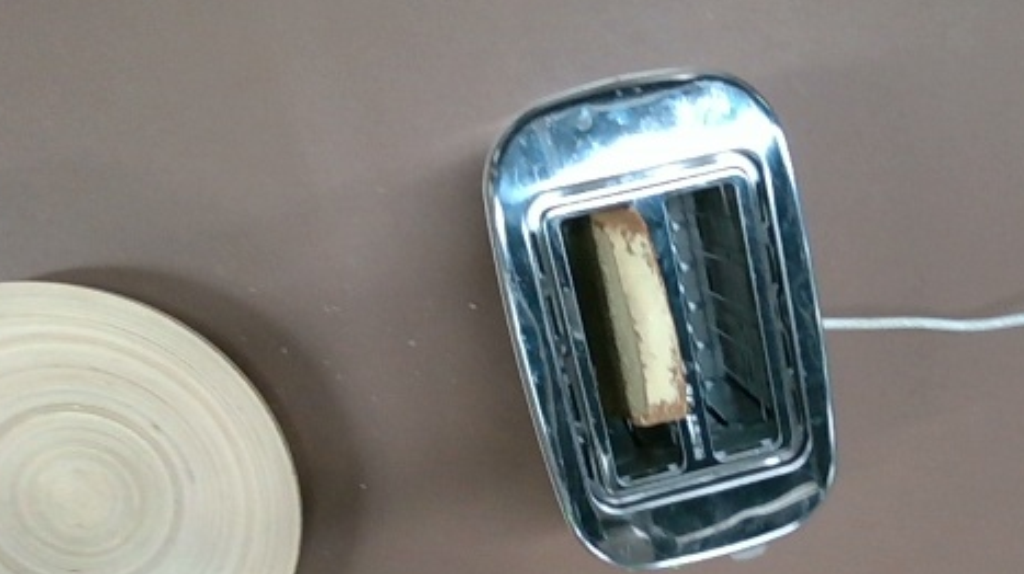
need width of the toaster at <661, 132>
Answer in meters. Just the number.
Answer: 0.156
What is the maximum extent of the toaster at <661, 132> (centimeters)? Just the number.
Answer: 24.7
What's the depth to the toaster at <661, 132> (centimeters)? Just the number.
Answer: 40.2
